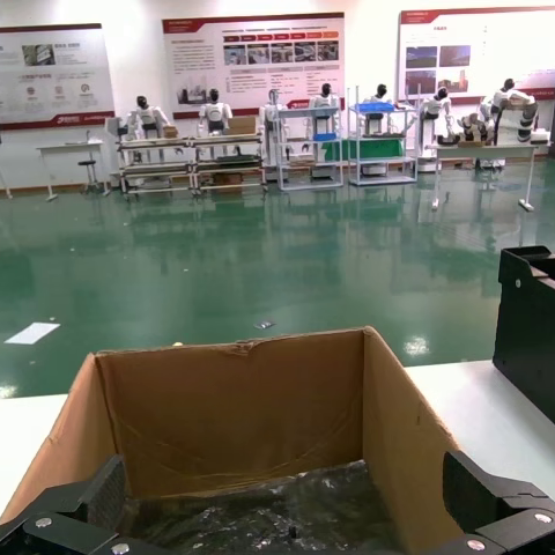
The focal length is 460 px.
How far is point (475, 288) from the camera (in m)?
2.876
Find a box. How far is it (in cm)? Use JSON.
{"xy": [204, 419], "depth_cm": 40.0}
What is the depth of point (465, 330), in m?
2.371
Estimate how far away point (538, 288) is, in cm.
49.7
